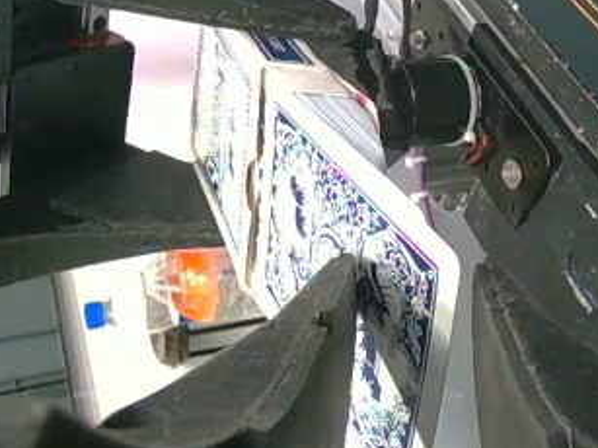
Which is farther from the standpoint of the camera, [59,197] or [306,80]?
[59,197]

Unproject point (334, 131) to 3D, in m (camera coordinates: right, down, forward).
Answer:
(0.007, -0.019, 0.155)

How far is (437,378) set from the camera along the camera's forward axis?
13.0cm

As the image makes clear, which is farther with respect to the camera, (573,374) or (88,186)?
(88,186)

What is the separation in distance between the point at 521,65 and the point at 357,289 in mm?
384

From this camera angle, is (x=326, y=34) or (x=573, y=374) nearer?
(x=573, y=374)

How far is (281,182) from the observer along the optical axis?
0.181 meters

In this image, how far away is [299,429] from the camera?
0.082 meters

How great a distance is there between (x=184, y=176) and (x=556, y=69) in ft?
0.916

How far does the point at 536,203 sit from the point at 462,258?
4.19 inches

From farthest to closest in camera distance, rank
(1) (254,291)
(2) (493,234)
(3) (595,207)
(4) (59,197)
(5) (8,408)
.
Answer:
(2) (493,234), (3) (595,207), (4) (59,197), (1) (254,291), (5) (8,408)

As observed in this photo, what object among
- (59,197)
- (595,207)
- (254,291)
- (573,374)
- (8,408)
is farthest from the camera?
(595,207)

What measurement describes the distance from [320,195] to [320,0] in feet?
0.262

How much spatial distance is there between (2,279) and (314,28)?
0.114m

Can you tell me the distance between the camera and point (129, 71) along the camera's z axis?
0.249 metres

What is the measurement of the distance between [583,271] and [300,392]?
0.408 metres

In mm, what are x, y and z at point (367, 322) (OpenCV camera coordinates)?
(13, 19, 149)

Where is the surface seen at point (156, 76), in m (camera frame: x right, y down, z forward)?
(-0.146, -0.154, 0.819)

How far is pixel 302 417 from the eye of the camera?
0.085 meters

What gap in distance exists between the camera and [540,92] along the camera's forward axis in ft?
1.540

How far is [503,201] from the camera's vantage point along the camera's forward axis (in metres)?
0.515

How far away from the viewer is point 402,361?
13.8 centimetres

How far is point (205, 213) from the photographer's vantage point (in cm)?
24.9
